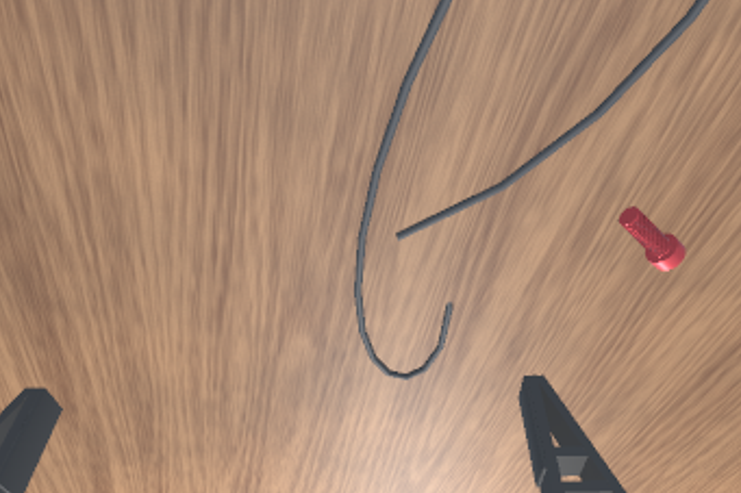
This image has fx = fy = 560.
the bolt less than 300 mm from the end effector fingertips
yep

